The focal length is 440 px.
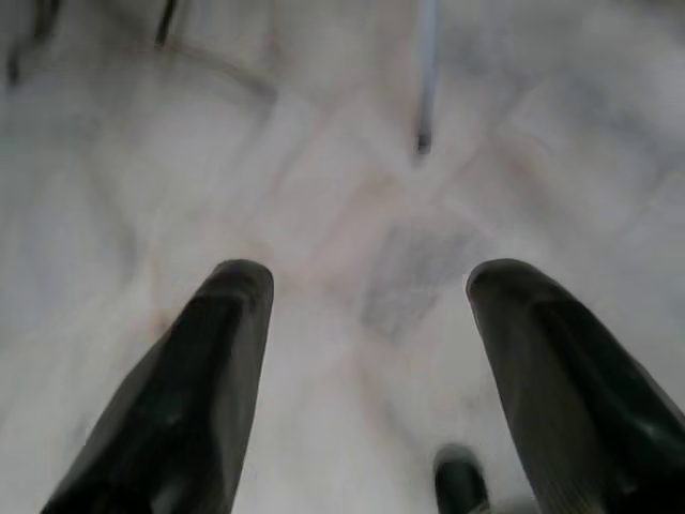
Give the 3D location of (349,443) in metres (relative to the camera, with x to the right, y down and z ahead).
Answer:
(0.007, 0.256, 0.615)

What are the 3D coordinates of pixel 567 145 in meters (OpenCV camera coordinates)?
(0.425, -0.228, 0.813)

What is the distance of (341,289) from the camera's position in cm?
71.8

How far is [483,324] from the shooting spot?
0.317 ft

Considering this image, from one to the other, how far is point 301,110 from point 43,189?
537mm

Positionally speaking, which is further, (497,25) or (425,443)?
(497,25)

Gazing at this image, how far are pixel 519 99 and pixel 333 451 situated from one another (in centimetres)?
72.4

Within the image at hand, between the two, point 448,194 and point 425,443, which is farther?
point 448,194

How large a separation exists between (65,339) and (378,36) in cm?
84.4

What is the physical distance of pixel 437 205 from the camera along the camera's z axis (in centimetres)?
75.6

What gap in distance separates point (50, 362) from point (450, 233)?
754 millimetres

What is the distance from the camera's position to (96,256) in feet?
2.647

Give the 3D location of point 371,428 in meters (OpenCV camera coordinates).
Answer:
(0.039, 0.237, 0.622)

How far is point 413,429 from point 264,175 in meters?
0.513

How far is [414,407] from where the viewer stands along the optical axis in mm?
630

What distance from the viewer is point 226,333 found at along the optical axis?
0.067 m

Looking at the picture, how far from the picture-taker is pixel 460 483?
566mm

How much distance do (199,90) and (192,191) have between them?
229mm

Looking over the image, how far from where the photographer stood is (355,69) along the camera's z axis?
0.858 m

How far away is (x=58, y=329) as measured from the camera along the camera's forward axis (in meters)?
0.795
